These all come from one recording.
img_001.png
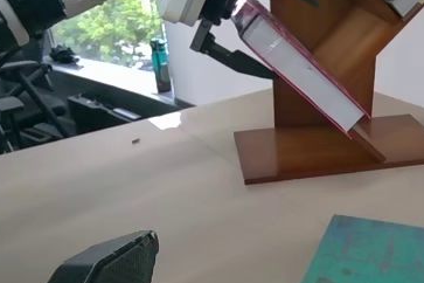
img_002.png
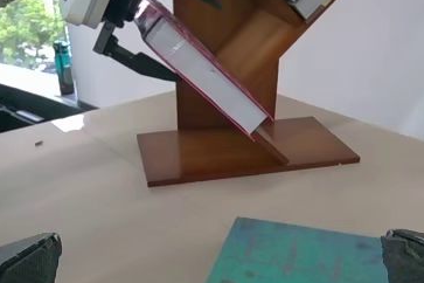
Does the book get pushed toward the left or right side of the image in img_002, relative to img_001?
left
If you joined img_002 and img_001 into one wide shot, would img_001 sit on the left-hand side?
yes
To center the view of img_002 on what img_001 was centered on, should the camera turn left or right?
left
